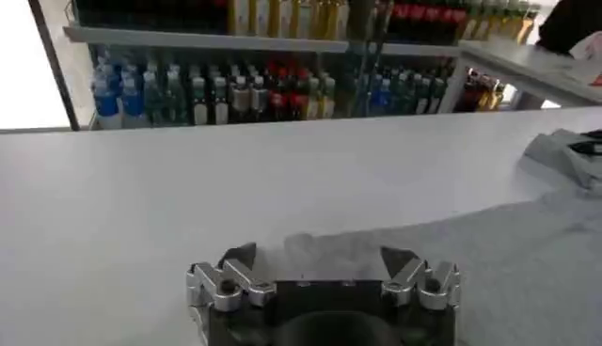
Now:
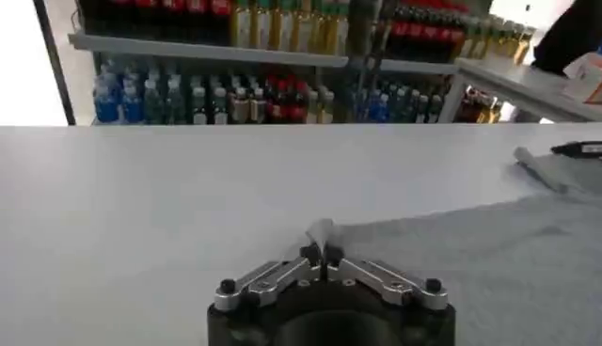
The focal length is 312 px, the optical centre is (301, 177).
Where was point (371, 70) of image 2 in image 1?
[372, 55]
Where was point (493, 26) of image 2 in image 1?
[497, 5]
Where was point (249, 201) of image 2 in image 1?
[263, 207]
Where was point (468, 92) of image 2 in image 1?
[471, 74]
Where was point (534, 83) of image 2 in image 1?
[539, 64]
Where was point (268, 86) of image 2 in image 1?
[268, 74]
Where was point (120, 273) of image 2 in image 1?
[144, 289]
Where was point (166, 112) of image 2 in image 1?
[166, 104]
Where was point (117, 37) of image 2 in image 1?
[112, 28]
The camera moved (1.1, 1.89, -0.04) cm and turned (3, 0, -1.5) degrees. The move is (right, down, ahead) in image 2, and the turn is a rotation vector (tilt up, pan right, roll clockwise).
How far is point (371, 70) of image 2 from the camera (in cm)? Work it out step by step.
Match in image 1: (372, 55)
Lens distortion: small
Corrected for the turn = (372, 55) rotated by (-3, 0, 1.5) degrees = (374, 75)
Shift in y = 75 - 70 = 5 px, too small to triangulate
Depth by eye ≈ 112.3 cm
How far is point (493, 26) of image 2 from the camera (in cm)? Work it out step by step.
Match in image 1: (497, 5)
Lens distortion: small
Corrected for the turn = (497, 5) rotated by (-3, 0, 1.5) degrees = (496, 31)
Shift in y = 31 - 26 = 5 px, too small to triangulate
Depth by eye ≈ 134.2 cm
